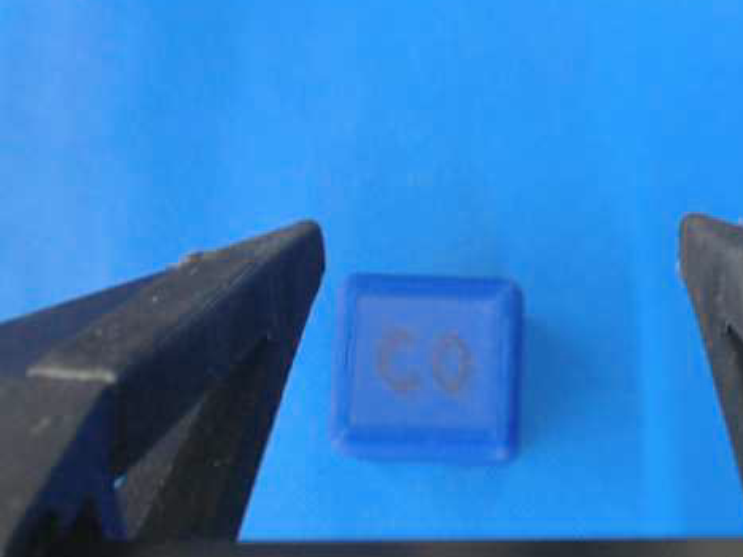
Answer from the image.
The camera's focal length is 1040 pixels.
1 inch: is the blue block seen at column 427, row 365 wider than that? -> yes
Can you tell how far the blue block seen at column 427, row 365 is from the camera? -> 22.2 centimetres
